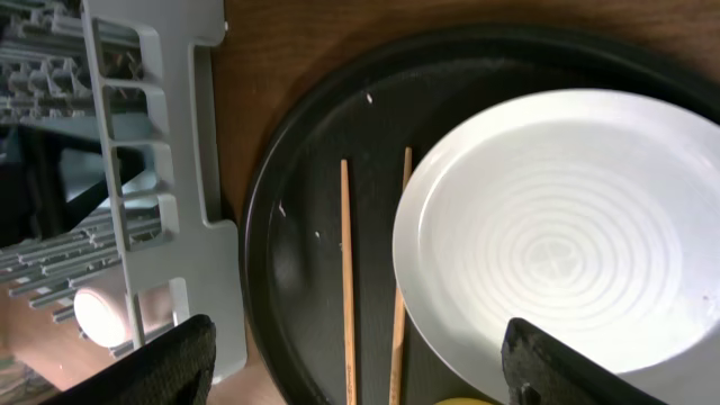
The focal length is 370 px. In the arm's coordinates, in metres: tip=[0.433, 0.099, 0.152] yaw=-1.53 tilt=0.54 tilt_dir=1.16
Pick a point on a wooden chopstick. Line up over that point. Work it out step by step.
Wooden chopstick: pixel (398, 327)
Where the gripper would land: (474, 213)
Offset right in the picture ≈ -0.049 m
Offset up in the picture ≈ -0.093 m
Picture right, in the arm's axes = (cos(yaw), sin(yaw)) = (cos(-1.53), sin(-1.53)) = (0.041, -0.999)
Picture up, in the arm's axes = (-sin(yaw), cos(yaw)) = (0.999, 0.041)
Move = offset right × picture right + offset up × picture up = -0.049 × (0.041, -0.999) + (-0.093) × (0.999, 0.041) = (-0.095, 0.045) m
New position = tip + move = (0.433, 0.099) + (-0.095, 0.045) = (0.338, 0.144) m
Length of the move = √((-0.095)² + 0.045²) = 0.105 m
Lined up before the move (within 0.02 m)? 0.105 ≥ 0.02, so no
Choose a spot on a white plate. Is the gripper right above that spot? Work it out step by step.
White plate: pixel (556, 232)
Where the gripper would land: (474, 213)
Offset right in the picture ≈ 0.046 m
Offset up in the picture ≈ -0.006 m
Picture right, in the arm's axes = (cos(yaw), sin(yaw)) = (cos(-1.53), sin(-1.53)) = (0.041, -0.999)
Picture up, in the arm's axes = (-sin(yaw), cos(yaw)) = (0.999, 0.041)
Move = offset right × picture right + offset up × picture up = 0.046 × (0.041, -0.999) + (-0.006) × (0.999, 0.041) = (-0.004, -0.046) m
New position = tip + move = (0.433, 0.099) + (-0.004, -0.046) = (0.429, 0.053) m
Length of the move = √((-0.004)² + (-0.046)²) = 0.046 m
Lined up (within 0.02 m)? 0.046 ≥ 0.02, so no
